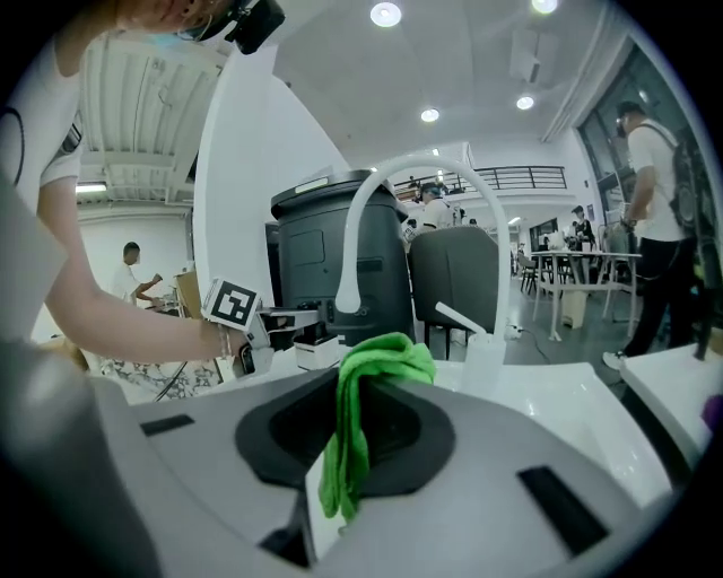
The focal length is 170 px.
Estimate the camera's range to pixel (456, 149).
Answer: Its depth is about 151.4 in.
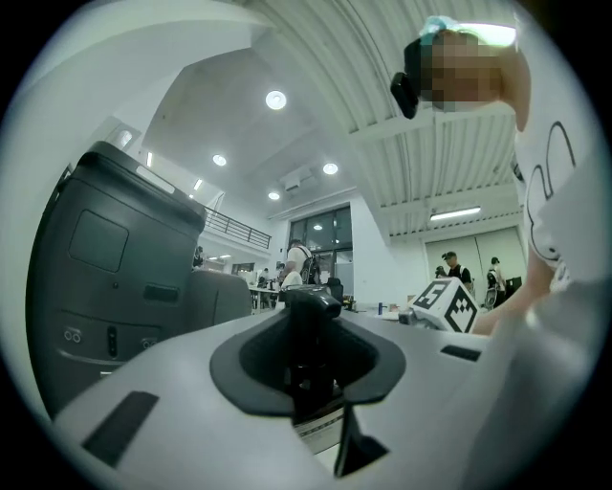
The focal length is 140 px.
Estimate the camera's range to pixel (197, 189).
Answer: Its depth is about 179.5 in.
